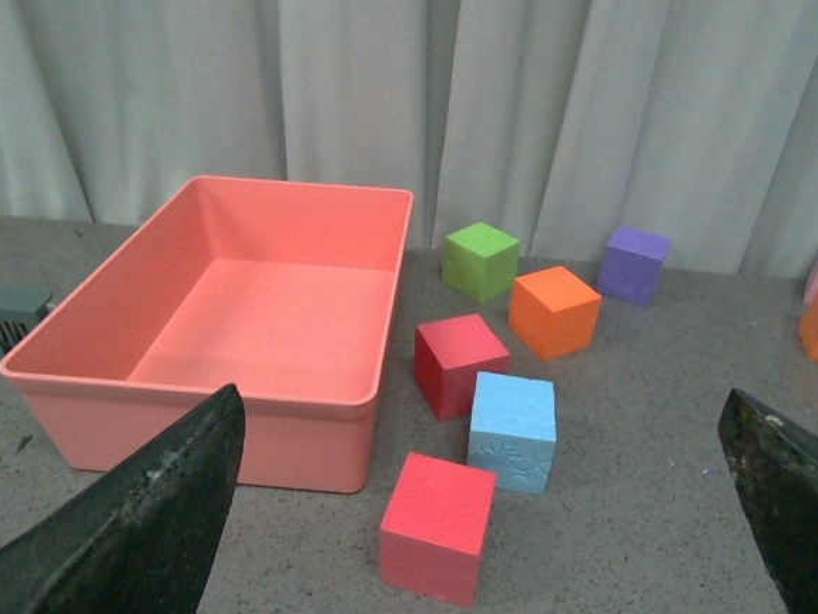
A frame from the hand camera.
[INFO] tool tip to the darker red foam cube near (459, 363): 34.8 centimetres
[INFO] tool tip to the bright red foam cube near (438, 526): 25.3 centimetres
